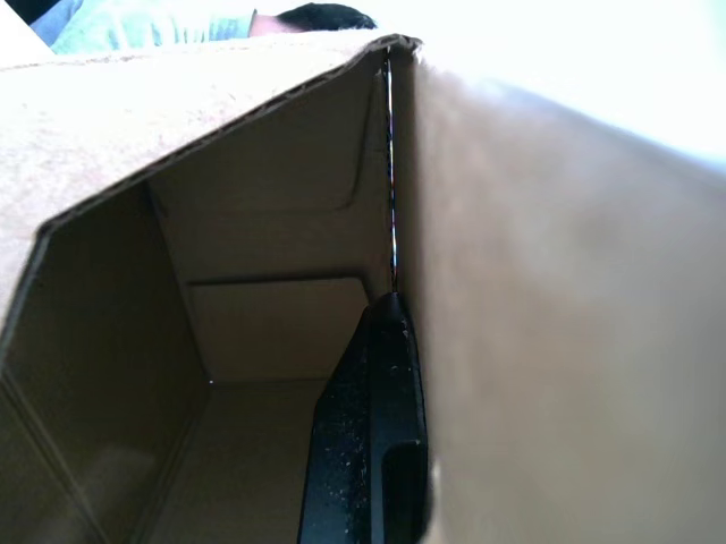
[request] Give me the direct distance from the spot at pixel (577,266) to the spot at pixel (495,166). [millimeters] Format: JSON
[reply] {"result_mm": 20}
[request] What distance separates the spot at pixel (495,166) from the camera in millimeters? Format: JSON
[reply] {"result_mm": 66}
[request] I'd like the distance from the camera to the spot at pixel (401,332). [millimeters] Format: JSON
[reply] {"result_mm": 76}
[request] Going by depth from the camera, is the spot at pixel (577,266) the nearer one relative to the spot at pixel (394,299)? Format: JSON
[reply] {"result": true}
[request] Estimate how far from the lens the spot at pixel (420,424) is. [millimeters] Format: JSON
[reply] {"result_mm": 63}
